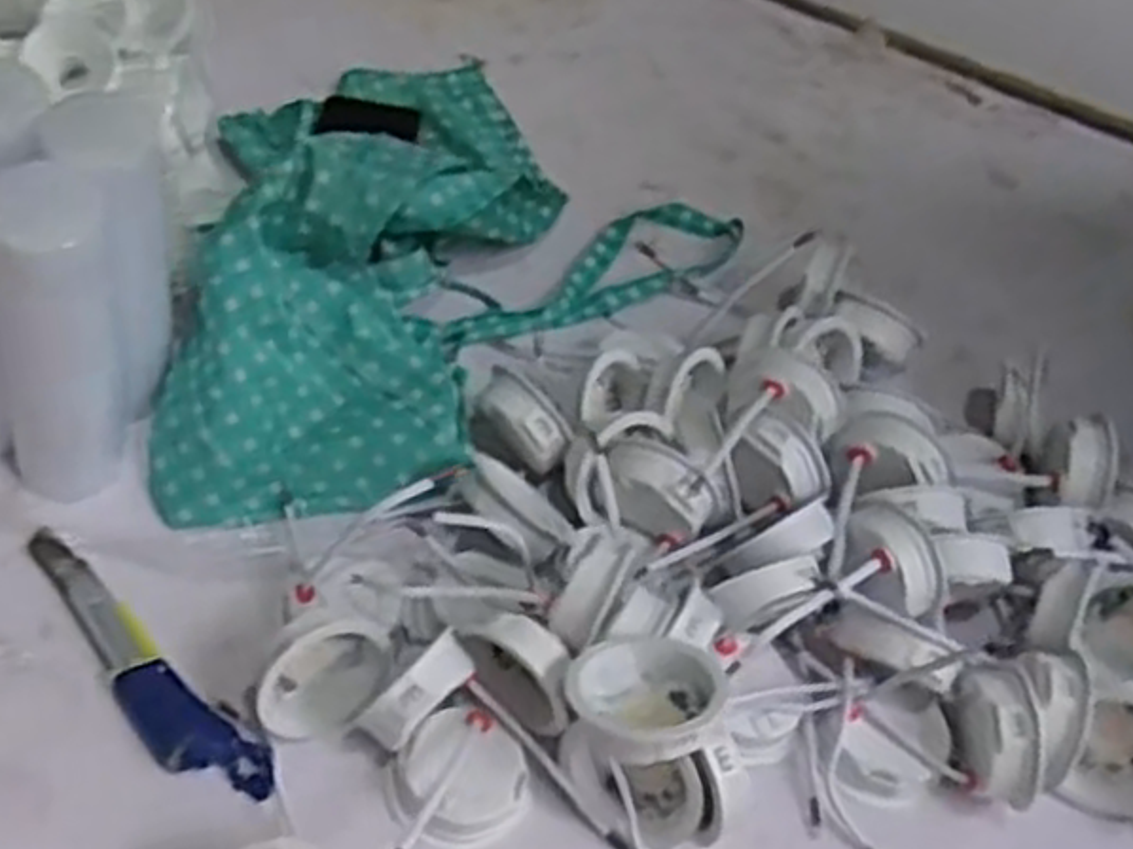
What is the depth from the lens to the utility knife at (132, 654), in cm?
69.4
